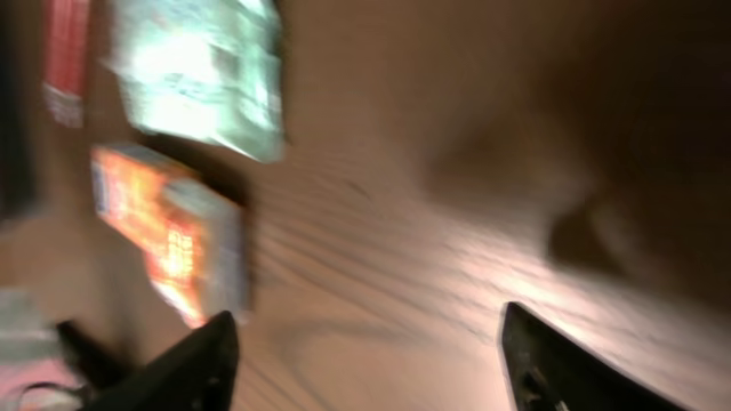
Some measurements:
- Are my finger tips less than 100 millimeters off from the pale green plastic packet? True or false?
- False.
